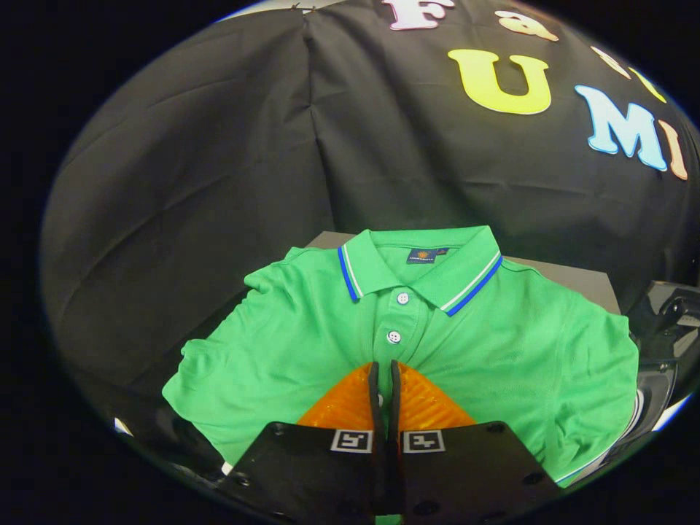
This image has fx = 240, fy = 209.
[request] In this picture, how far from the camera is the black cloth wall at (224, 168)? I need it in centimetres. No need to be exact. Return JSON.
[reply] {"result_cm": 52}
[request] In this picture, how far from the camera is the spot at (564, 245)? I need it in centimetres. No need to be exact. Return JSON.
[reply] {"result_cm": 54}
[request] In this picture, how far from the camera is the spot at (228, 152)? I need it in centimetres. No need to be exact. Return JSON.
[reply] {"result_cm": 51}
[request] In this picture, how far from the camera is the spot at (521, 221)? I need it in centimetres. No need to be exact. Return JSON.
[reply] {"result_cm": 60}
